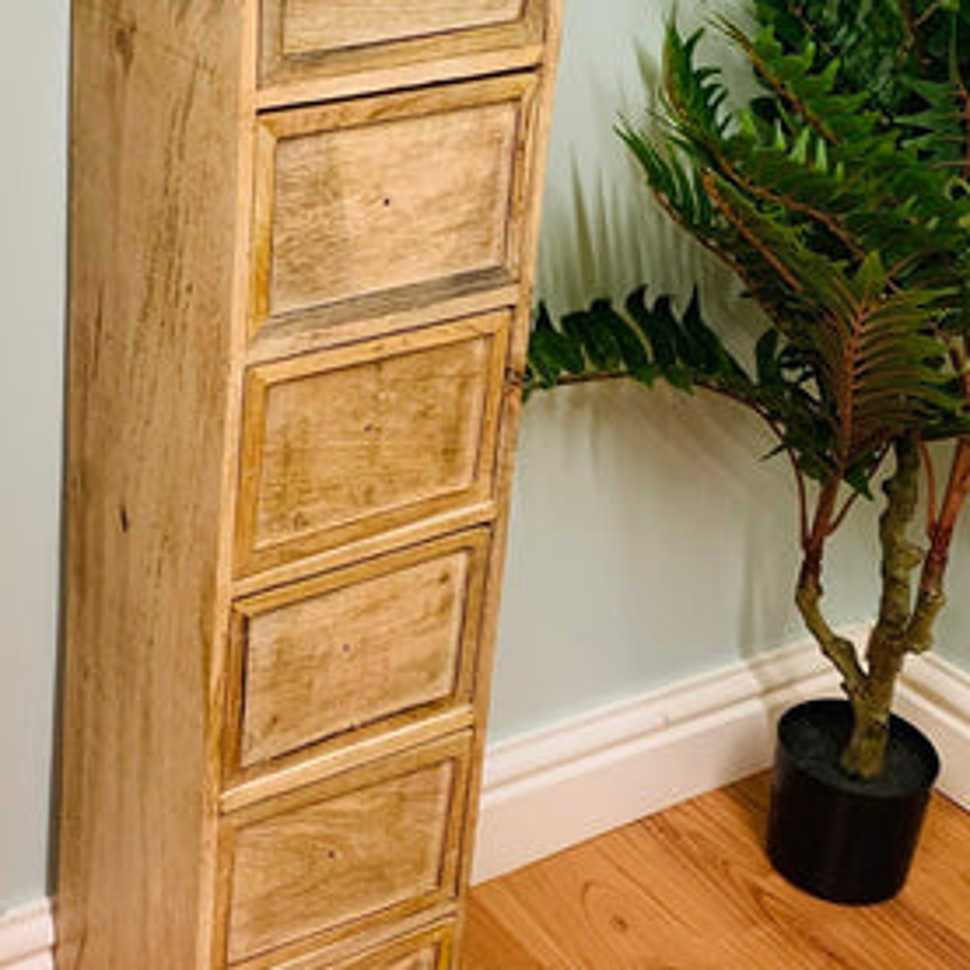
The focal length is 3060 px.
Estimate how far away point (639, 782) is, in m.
2.385
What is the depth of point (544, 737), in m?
2.324
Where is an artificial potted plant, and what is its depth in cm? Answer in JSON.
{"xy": [919, 85], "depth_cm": 208.4}
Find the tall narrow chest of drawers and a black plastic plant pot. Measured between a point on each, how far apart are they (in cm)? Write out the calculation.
Tall narrow chest of drawers: pixel (285, 446), depth ≈ 179.3 cm
Black plastic plant pot: pixel (845, 807), depth ≈ 227.5 cm
Difference in the image plane ≈ 52.5 cm
Depth difference = 227.5 - 179.3 = 48.2 cm
Distance = √(difference in the image plane² + depth difference²) = √(52.5² + 48.2²) = 71.3 cm
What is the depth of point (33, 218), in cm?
191.3
